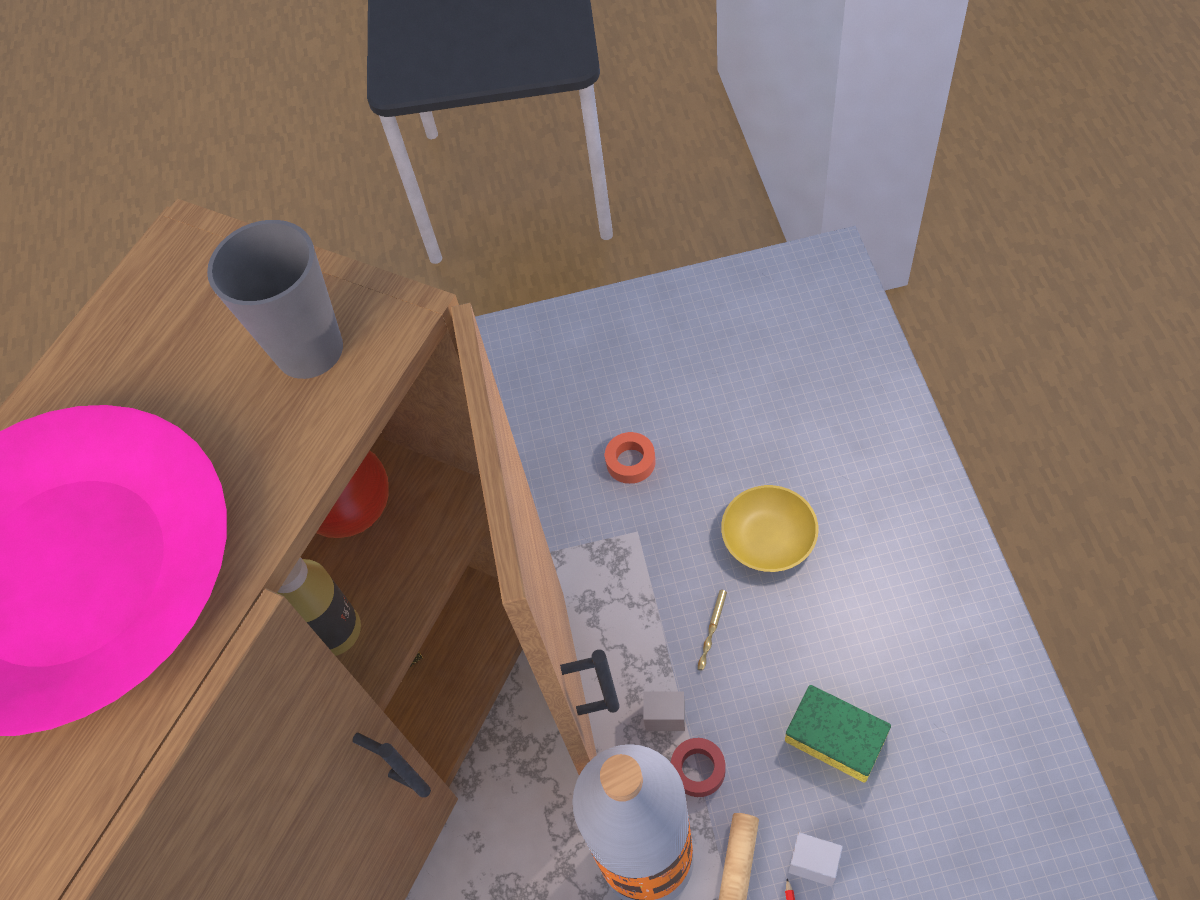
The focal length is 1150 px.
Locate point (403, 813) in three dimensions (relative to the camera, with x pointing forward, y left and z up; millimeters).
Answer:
(1006, 172, -318)

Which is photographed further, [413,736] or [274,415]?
[413,736]

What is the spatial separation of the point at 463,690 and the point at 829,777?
0.373 meters

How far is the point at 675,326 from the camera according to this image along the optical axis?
139.7cm

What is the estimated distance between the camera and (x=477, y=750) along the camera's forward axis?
115.9cm

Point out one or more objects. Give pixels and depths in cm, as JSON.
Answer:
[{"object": "block", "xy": [815, 859], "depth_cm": 103.5}, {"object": "cup", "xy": [286, 316], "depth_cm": 70.0}]

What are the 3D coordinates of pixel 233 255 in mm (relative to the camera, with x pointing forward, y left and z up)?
(718, 229, 122)

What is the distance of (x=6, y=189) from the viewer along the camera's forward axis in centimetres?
277.6

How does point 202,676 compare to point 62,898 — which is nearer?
point 62,898

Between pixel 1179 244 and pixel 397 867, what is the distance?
6.781 ft

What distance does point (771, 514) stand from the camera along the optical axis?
4.115 feet

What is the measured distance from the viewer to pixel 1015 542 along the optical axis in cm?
207.1

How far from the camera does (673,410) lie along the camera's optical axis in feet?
4.388

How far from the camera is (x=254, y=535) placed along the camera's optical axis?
2.336 ft

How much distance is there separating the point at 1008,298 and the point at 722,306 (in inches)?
45.69

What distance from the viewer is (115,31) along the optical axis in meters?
3.033

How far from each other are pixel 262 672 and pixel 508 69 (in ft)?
5.509

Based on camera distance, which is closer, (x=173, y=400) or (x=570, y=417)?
(x=173, y=400)
